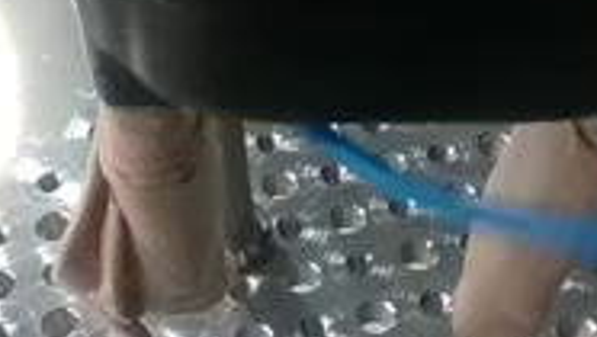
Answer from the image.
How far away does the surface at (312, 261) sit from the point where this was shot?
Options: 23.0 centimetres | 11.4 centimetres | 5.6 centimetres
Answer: 23.0 centimetres
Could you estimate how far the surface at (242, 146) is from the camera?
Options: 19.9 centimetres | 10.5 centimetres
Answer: 19.9 centimetres
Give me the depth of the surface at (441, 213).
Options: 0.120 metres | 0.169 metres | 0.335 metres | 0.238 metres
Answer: 0.238 metres
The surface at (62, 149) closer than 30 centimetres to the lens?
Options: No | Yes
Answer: Yes
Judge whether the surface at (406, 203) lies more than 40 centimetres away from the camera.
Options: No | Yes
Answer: No
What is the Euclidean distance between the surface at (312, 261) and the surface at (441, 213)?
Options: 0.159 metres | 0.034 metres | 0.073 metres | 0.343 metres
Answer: 0.034 metres
